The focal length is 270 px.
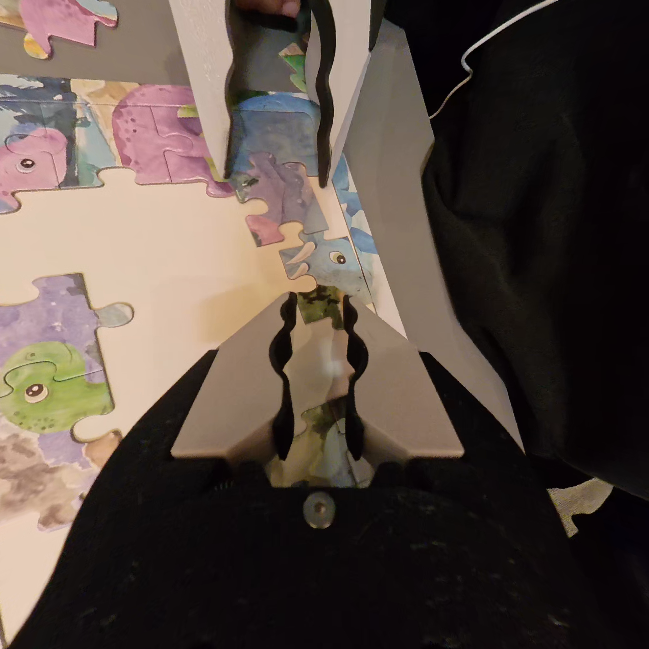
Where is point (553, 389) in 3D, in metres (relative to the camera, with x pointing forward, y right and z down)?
(0.166, 0.139, 0.040)

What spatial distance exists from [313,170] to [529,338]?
17.3 cm

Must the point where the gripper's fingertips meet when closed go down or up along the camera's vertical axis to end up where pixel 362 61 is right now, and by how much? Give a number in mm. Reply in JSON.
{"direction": "up", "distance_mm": 116}

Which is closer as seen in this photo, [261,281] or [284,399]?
[284,399]

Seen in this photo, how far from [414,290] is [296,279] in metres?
0.082

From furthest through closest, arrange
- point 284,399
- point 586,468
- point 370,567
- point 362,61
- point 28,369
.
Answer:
point 586,468 > point 362,61 > point 28,369 > point 284,399 > point 370,567

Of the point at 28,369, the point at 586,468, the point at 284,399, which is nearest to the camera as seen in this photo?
the point at 284,399

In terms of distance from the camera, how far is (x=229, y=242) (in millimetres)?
149

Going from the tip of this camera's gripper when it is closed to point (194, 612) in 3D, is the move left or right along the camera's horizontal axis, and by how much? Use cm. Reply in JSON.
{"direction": "left", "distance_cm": 1.9}

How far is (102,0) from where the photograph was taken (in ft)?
0.491

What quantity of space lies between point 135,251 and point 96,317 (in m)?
0.036

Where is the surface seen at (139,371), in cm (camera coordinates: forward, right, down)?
(12.4, -8.4, 2.2)

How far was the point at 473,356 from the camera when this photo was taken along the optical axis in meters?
0.191

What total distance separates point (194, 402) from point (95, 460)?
3.08 inches

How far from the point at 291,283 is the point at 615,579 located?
275 mm

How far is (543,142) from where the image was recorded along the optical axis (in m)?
0.161

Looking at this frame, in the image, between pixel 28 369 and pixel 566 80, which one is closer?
pixel 28 369

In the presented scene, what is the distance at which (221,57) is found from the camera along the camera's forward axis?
11.7cm

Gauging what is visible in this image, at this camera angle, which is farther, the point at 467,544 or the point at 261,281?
the point at 261,281

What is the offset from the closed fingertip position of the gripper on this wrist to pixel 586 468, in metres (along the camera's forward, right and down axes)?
(0.008, 0.155, 0.100)

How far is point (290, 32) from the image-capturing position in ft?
0.621

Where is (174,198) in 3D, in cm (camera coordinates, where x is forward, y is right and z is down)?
(14.4, -7.9, -6.6)

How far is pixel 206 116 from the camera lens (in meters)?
0.129

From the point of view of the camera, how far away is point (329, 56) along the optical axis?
0.438ft

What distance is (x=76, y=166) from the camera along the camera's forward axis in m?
0.131

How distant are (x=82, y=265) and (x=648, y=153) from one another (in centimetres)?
27.4

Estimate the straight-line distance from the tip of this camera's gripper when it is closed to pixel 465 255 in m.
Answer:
0.109
